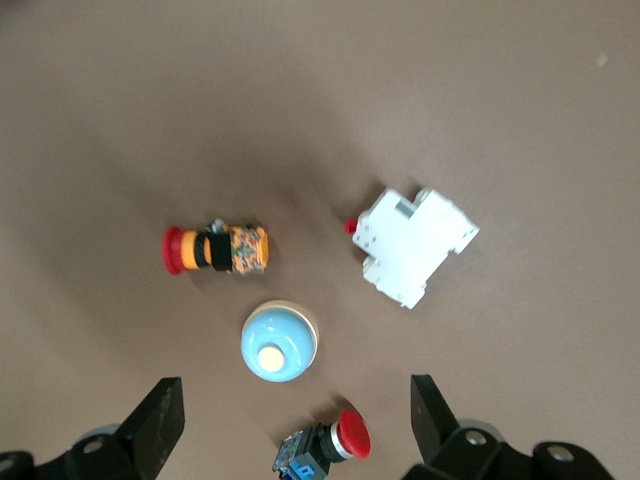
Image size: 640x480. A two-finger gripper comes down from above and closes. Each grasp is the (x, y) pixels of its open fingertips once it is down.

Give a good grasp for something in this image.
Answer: [[353, 260], [459, 202]]

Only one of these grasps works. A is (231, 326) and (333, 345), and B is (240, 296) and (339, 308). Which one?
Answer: A

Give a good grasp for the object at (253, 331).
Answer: [[236, 314], [327, 359]]

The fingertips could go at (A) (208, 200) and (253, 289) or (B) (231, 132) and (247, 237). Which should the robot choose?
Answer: A

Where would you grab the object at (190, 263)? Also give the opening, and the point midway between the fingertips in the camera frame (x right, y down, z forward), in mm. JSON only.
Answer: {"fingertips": [[219, 205], [226, 278]], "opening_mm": 60, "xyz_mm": [-80, 1, 311]}

